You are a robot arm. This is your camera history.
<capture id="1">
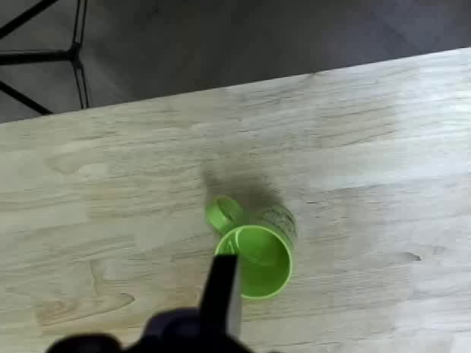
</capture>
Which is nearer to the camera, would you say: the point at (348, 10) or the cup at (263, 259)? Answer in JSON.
{"answer": "cup at (263, 259)"}
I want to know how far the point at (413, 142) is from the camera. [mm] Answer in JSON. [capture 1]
{"answer_mm": 626}
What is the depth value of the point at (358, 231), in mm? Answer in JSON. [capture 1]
{"answer_mm": 662}
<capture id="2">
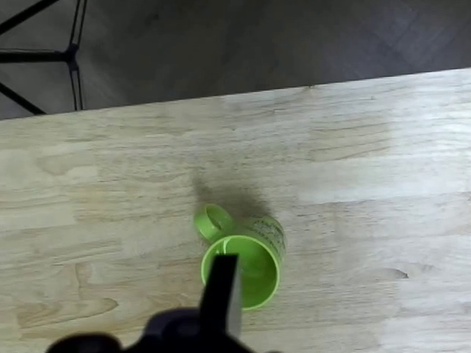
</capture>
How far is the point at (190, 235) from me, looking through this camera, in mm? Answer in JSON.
{"answer_mm": 696}
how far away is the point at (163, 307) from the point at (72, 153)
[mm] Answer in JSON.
{"answer_mm": 224}
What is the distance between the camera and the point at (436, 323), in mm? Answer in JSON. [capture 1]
{"answer_mm": 671}
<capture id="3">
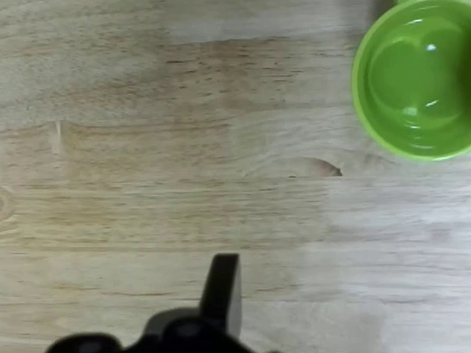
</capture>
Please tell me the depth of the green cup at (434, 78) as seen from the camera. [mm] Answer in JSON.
{"answer_mm": 365}
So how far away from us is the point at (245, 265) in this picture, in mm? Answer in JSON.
{"answer_mm": 447}
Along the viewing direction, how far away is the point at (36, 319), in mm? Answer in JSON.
{"answer_mm": 515}
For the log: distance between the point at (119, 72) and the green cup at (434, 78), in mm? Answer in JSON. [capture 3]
{"answer_mm": 232}
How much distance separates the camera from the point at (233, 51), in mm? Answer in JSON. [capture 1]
{"answer_mm": 1335}
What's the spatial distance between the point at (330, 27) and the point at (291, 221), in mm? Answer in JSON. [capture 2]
{"answer_mm": 741}
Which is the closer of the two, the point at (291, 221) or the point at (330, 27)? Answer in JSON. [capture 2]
{"answer": "point at (291, 221)"}
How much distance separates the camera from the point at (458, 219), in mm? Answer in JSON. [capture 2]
{"answer_mm": 628}
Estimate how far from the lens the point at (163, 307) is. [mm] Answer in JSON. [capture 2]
{"answer_mm": 724}
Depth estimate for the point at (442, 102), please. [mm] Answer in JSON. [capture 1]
{"answer_mm": 610}
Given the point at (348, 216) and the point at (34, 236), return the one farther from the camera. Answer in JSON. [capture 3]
{"answer": "point at (34, 236)"}
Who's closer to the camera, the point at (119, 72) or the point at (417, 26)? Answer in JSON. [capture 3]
{"answer": "point at (417, 26)"}
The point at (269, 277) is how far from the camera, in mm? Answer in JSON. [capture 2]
{"answer_mm": 638}
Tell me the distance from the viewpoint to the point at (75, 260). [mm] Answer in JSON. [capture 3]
{"answer_mm": 489}
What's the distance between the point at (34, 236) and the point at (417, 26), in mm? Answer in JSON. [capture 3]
{"answer_mm": 353}
